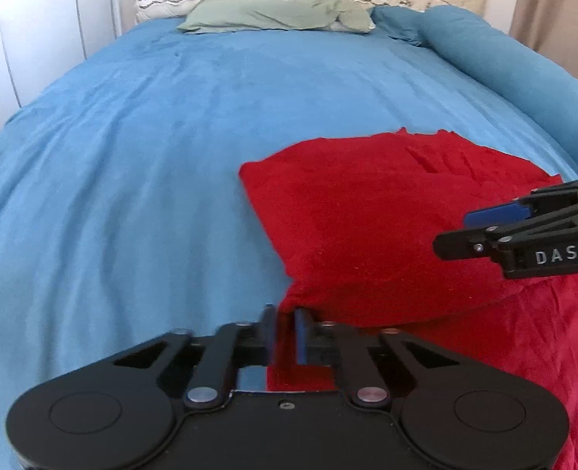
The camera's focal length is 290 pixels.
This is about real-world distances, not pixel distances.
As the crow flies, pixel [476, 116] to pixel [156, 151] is 20.2 in.
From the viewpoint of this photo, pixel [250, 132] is 11.1 in away.
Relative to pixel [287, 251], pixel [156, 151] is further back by 3.1 in.
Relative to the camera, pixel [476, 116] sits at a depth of 16.1 in.
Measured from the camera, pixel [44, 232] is 6.8 in away.
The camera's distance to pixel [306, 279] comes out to 6.0 in.
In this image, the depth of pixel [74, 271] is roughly 6.2 in.
